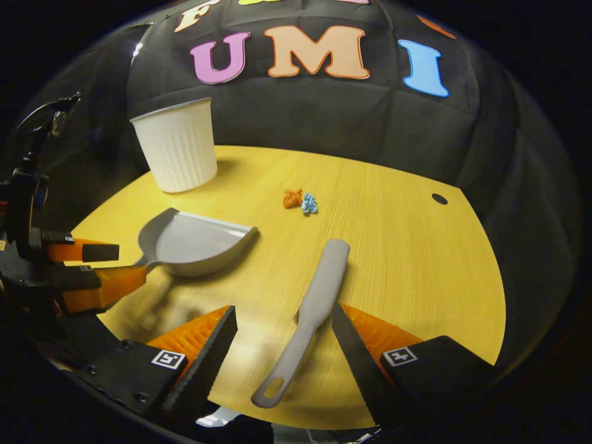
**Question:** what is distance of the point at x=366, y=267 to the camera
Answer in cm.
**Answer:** 27.6 cm

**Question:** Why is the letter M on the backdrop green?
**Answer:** The M isn't green; it's a peachy orange.

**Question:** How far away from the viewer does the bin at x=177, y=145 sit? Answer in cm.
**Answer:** 35.2 cm

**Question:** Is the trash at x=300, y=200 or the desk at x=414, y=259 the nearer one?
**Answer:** the desk

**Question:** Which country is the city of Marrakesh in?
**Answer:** Morocco

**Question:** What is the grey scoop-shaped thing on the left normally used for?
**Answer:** Collecting swept-up dirt

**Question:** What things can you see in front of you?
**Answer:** I can see a white bin, a grey dustpan, a long grey tool with a hole in its handle, small orange and blue wads, a yellowish wooden table, colourful letters on a black backdrop, and black and orange grippers.

